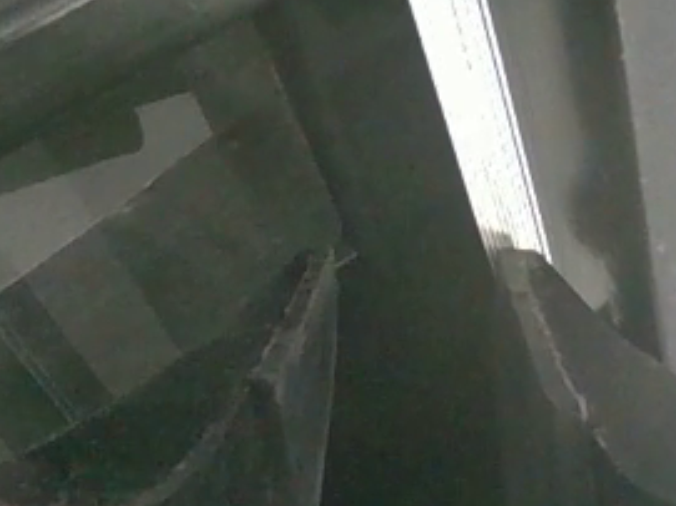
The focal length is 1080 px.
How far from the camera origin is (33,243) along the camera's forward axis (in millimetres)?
177

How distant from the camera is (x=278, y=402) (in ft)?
0.345

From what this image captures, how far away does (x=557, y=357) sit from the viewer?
100 mm

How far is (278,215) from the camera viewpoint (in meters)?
0.195

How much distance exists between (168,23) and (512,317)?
55 millimetres

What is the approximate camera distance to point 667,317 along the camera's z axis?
0.487ft

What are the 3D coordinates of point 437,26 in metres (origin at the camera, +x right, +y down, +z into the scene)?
(0.011, -0.025, 0.115)

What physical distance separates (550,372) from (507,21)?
41mm

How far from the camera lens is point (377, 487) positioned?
0.574ft

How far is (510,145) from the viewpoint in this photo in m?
0.129

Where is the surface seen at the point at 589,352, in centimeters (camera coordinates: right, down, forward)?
(2.3, 0.9, 10.0)

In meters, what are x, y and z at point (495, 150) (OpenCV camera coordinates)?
(0.019, -0.012, 0.129)

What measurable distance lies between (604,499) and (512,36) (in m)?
0.062

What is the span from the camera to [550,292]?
0.120m

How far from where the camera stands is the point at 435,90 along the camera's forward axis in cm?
12.2
